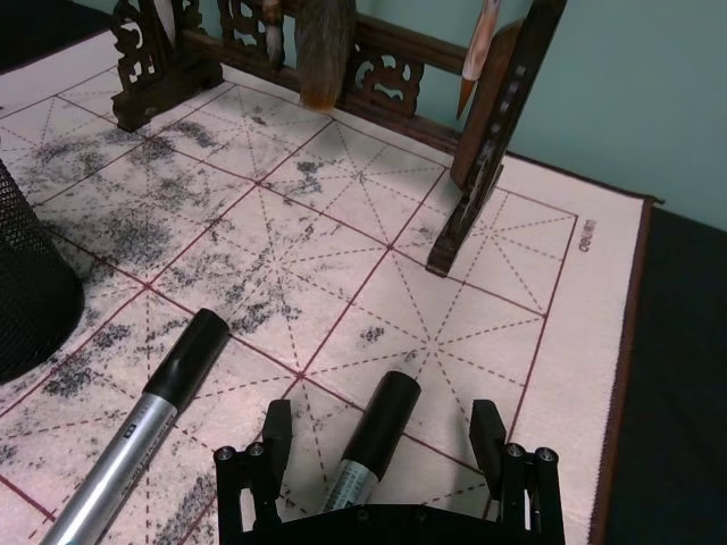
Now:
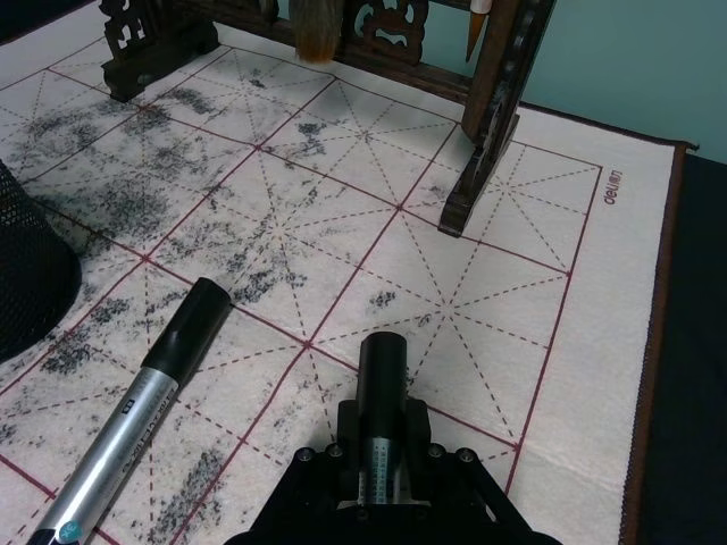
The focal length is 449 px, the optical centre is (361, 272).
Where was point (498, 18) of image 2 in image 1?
[486, 84]
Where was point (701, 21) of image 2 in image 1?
[665, 92]
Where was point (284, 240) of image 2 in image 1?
[281, 273]
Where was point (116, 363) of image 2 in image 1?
[116, 388]
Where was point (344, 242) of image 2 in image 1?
[338, 278]
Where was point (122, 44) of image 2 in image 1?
[132, 79]
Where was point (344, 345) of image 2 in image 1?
[335, 377]
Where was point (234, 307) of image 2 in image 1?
[232, 336]
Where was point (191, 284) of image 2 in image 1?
[191, 313]
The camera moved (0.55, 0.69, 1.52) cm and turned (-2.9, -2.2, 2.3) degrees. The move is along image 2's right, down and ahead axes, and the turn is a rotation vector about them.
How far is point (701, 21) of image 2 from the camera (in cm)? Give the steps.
Same point in image 1: (665, 92)
Lens distortion: small
Corrected for the turn = (665, 92) rotated by (2.9, 2.2, -2.3) degrees = (690, 46)
Parallax in y = 46 - 21 = 25 px
Pixels from centre = 46 - 272 = -226 px
Depth = (focal length * move down - pixels from centre * move ahead) / parallax = (449 * 0.69 - (-226) * 1.52) / 25 = (309.81 - (-343.52)) / 25 = 653.33 / 25 = 26.1 cm
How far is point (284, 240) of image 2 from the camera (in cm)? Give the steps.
Same point in image 1: (281, 273)
Lens distortion: small
Corrected for the turn = (281, 273) rotated by (2.9, 2.2, -2.3) degrees = (298, 253)
Parallax in x = 298 - 284 = 14 px
Pixels from centre = 298 - 361 = -63 px
Depth = (focal length * move right - pixels from centre * move ahead) / parallax = (449 * 0.55 - (-63) * 1.52) / 14 = (246.95 - (-95.76)) / 14 = 342.71 / 14 = 24.5 cm
